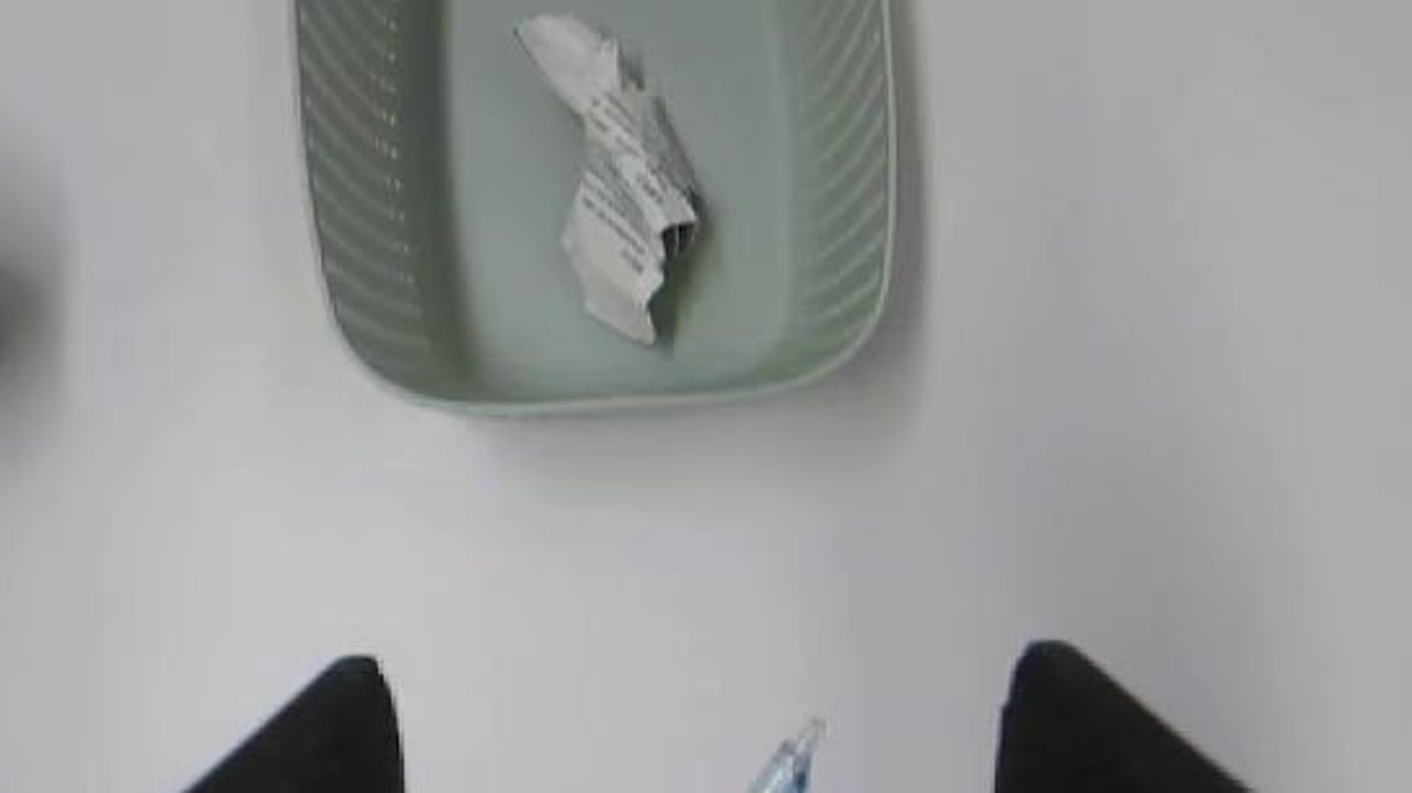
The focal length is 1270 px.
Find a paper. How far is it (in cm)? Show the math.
Location: (630, 221)
Opposite edges: (588, 28), (656, 339)
Span in the image = √((656 - 588)² + (339 - 28)²) = 318 px
True span ≈ 10.0 cm
Distance = focal length × true span / span in the image = 1270 × 10.0 / 318 = 39.9 cm
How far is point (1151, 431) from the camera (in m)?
0.416
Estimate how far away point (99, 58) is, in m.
0.403
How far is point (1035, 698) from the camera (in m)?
0.109
